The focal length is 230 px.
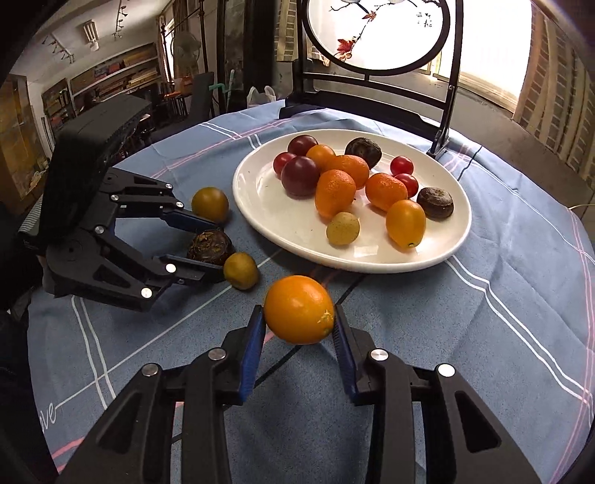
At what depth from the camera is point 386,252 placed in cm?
18.4

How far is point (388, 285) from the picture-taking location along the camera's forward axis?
166 mm

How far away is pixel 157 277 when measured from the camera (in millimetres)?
129

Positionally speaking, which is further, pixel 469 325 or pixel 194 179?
pixel 194 179

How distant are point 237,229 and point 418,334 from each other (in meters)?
0.182

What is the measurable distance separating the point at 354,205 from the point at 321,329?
0.511ft

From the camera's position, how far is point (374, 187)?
20.0 cm

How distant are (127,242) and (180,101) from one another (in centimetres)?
333.1

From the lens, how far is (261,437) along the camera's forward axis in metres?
0.102

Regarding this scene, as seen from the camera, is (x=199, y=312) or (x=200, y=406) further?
(x=199, y=312)

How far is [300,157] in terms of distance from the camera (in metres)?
0.218

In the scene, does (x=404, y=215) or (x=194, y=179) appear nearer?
(x=404, y=215)

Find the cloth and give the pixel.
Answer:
(501, 335)

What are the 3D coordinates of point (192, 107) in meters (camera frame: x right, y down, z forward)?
(-0.977, -1.346, 1.623)

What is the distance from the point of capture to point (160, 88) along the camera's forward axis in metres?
2.783

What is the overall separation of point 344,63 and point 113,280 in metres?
0.500

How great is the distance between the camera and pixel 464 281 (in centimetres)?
16.7

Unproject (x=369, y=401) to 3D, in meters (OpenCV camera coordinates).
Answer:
(0.024, 0.051, 0.064)
